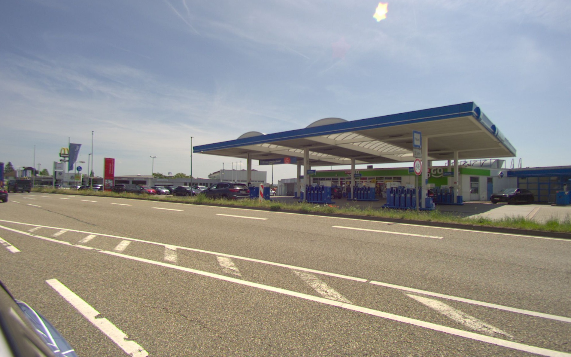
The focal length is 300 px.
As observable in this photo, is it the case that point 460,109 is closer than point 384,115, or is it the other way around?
point 460,109

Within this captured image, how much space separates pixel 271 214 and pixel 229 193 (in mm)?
7532

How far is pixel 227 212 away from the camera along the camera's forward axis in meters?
13.9

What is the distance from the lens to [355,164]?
3467 centimetres

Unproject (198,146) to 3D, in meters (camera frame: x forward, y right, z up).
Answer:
(31.56, -9.18, 3.28)

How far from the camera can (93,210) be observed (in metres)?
15.5

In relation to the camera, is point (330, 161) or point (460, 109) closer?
point (460, 109)

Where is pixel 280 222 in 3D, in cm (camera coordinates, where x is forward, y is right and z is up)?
(1039, -16, -147)

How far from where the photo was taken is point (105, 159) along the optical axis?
34353mm

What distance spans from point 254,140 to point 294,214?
14242mm

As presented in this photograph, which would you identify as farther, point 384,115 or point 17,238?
point 384,115

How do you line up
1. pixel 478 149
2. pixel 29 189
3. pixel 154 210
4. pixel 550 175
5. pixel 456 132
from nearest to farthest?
pixel 154 210 → pixel 456 132 → pixel 478 149 → pixel 550 175 → pixel 29 189

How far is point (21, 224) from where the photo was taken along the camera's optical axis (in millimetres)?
10488

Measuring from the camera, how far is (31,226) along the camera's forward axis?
32.5 ft

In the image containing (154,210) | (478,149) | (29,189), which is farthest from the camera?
(29,189)

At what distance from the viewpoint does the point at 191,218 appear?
11.4m

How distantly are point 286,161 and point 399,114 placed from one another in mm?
14445

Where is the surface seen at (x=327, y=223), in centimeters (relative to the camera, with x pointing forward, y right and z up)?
(977, 136, -143)

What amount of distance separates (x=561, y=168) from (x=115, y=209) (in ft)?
133

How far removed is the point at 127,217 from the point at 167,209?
113 inches

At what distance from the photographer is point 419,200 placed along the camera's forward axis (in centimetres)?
2088

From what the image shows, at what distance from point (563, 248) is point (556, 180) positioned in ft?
131

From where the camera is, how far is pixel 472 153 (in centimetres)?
2987
